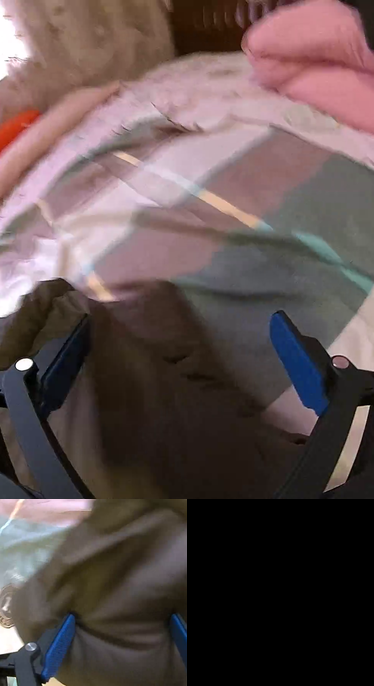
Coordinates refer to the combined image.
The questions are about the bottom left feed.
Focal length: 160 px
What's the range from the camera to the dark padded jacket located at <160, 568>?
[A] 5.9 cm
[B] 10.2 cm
B

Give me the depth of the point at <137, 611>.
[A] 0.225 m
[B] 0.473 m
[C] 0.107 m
C

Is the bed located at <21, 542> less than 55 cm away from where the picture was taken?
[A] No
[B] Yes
B

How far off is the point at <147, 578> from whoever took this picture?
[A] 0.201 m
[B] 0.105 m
B

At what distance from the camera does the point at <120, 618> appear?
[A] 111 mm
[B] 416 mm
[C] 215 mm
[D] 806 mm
A

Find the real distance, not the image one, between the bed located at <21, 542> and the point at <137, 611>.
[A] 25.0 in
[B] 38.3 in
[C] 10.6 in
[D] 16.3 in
C

